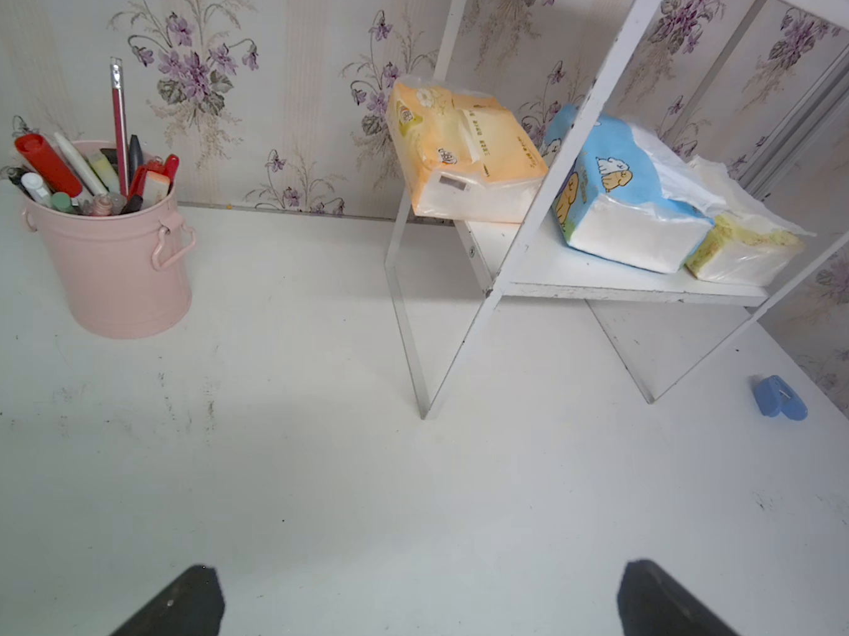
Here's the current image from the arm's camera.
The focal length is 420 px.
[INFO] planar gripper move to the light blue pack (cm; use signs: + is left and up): (-14.5, 3.0)
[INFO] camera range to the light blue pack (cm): 29.7
